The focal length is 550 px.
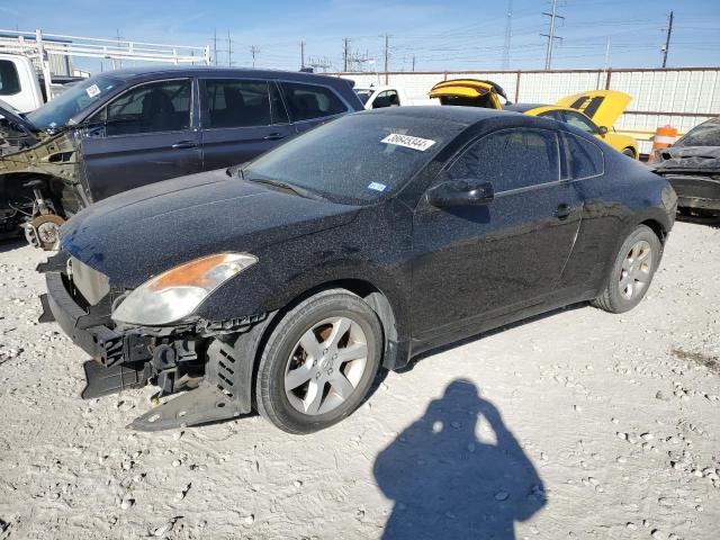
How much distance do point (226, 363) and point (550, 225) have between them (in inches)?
90.2

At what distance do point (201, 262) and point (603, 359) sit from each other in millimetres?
2912

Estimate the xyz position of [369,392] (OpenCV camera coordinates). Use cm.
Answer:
(6, 74, 335)

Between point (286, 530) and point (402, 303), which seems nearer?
point (286, 530)

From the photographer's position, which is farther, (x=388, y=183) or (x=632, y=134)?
(x=632, y=134)

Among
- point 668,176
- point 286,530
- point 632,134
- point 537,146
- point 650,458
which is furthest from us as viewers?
point 632,134

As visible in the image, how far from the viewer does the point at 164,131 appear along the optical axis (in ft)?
18.0

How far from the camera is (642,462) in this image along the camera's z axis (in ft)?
9.25

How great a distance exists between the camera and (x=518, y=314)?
3723mm

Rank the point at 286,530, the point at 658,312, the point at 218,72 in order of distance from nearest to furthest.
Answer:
1. the point at 286,530
2. the point at 658,312
3. the point at 218,72

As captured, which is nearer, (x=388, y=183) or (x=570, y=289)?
(x=388, y=183)

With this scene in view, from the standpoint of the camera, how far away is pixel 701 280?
5715mm

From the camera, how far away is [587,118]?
9742 millimetres

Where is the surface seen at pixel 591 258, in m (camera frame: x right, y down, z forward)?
(1.71, -0.09, 4.07)

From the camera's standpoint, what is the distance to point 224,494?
247cm

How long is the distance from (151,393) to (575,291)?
3002 mm

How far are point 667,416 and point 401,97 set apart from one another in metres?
8.67

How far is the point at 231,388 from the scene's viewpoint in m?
2.65

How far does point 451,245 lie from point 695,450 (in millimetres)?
1696

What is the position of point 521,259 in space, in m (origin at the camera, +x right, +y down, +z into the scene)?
(1.04, -0.07, 3.55)

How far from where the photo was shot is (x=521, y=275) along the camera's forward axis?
3596 millimetres

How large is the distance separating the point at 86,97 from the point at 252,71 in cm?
170

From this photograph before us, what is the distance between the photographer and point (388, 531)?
2.31 metres
